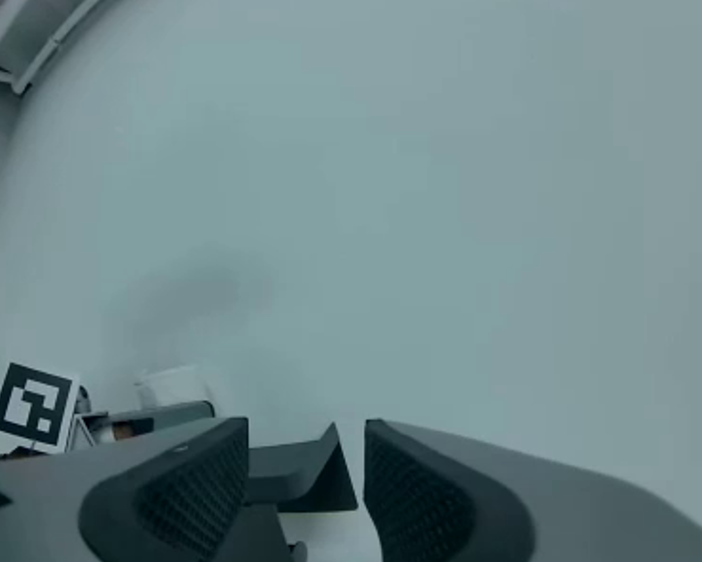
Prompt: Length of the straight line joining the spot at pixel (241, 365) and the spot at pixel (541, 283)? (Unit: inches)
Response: 12.4

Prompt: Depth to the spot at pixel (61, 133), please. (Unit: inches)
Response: 19.9

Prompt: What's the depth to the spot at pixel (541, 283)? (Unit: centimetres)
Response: 24.7

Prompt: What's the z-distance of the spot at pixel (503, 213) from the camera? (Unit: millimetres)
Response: 261

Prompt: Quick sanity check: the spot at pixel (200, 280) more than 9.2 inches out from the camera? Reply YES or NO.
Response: YES.

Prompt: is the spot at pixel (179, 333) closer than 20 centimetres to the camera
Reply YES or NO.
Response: NO.

